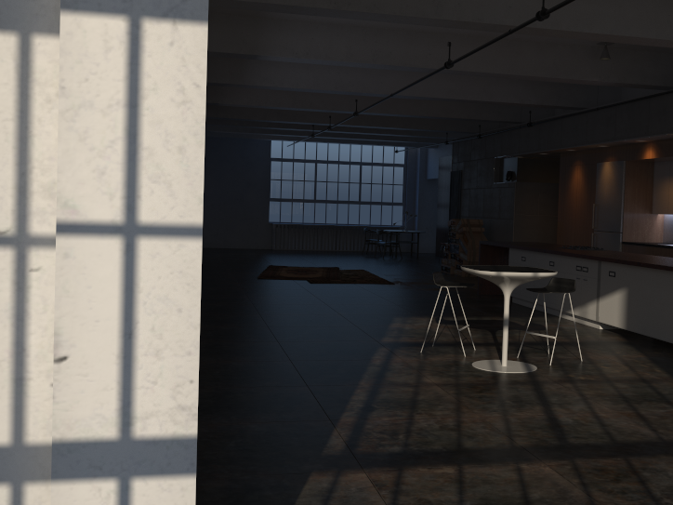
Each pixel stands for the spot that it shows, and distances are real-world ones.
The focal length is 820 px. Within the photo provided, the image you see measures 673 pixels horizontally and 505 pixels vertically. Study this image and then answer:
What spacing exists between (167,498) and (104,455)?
0.22 metres

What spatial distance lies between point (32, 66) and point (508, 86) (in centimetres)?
1310

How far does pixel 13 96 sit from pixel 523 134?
15.5 m

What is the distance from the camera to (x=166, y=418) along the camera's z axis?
2.46m

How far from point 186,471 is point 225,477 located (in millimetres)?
2148

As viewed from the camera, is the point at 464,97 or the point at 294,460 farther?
the point at 464,97

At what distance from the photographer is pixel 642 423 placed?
584 centimetres

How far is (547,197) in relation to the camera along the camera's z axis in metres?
17.5

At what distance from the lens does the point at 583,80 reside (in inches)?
469

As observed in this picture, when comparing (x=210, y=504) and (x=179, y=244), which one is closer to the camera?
(x=179, y=244)

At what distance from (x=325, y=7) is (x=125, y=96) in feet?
20.3

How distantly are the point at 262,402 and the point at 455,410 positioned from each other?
1447 mm

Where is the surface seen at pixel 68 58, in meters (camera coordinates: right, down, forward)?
(-0.75, -0.54, 2.35)

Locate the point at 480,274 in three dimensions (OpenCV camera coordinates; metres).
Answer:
(1.33, 0.21, 7.55)

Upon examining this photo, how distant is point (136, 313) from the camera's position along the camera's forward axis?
2.42m

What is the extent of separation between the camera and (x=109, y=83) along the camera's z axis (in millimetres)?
2372

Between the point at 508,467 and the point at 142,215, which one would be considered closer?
the point at 142,215

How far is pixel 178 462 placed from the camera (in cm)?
247

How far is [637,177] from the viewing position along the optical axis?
45.6 ft

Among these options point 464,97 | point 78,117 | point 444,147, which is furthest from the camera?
point 444,147

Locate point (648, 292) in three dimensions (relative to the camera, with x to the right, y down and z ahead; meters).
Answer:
(3.62, 0.47, 9.36)

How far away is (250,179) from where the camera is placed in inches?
1063

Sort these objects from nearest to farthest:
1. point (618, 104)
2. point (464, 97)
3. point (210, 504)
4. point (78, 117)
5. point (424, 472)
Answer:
1. point (78, 117)
2. point (210, 504)
3. point (424, 472)
4. point (618, 104)
5. point (464, 97)
